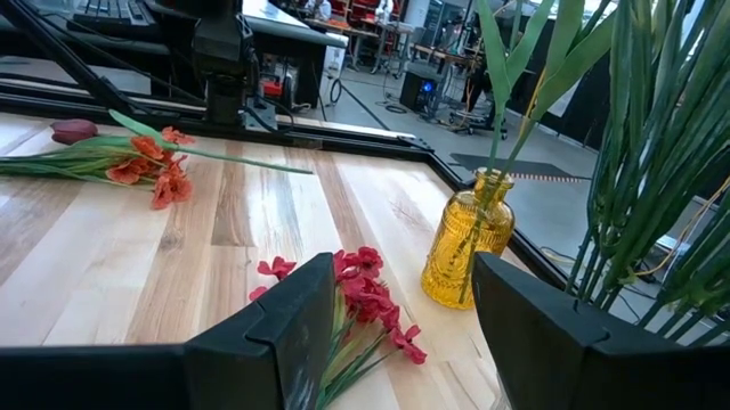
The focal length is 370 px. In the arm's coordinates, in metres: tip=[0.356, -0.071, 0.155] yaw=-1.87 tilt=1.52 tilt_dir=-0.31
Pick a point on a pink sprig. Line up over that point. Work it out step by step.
Pink sprig: at (364, 298)
Going straight down, the gripper lands: below the picture
Gap right in the picture ≈ 0.008 m
Gap up in the picture ≈ 0.133 m
Picture right, in the arm's axes = (cos(yaw), sin(yaw)) = (cos(-1.87), sin(-1.87)) = (-0.295, -0.956)
Picture up, in the arm's axes = (-sin(yaw), cos(yaw)) = (0.956, -0.295)
Move = gap right × picture right + gap up × picture up = 0.008 × (-0.295, -0.956) + 0.133 × (0.956, -0.295) = (0.125, -0.047) m
New position = tip + move = (0.356, -0.071) + (0.125, -0.047) = (0.481, -0.118) m
Length of the move = √(0.125² + (-0.047)²) = 0.134 m
Lined up before moving (within 0.02 m)? 0.134 ≥ 0.02, so no
